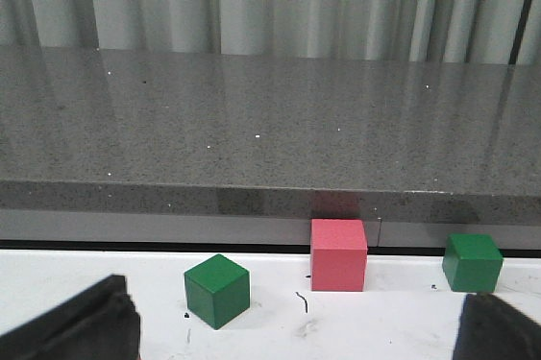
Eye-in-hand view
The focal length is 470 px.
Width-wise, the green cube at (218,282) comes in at 7.3 cm.
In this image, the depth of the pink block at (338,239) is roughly 51.7 cm.
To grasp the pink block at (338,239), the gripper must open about 5.9 cm.
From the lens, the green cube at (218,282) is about 46.5 cm away.
